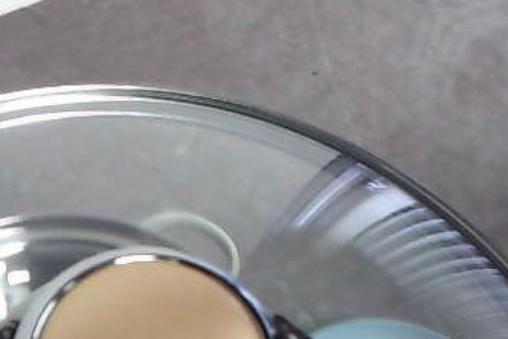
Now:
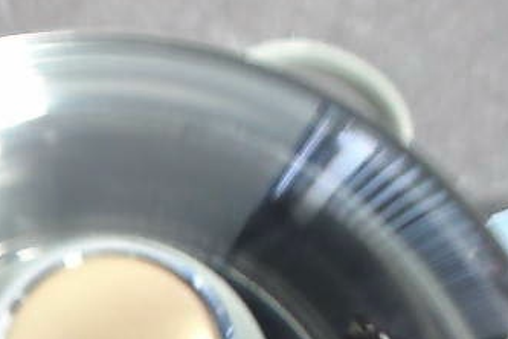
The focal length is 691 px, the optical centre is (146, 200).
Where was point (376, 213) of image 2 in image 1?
hidden
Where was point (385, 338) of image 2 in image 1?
on the gripper
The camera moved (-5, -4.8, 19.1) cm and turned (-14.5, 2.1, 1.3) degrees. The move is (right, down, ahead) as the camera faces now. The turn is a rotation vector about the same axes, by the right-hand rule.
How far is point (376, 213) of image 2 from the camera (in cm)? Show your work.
Same point in image 1: hidden, so can't triangulate
Depth by eye ~ 21.8 cm
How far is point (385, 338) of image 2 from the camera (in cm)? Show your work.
Same point in image 1: it moves with the camera, so can't triangulate
Depth by eye ~ 11.8 cm
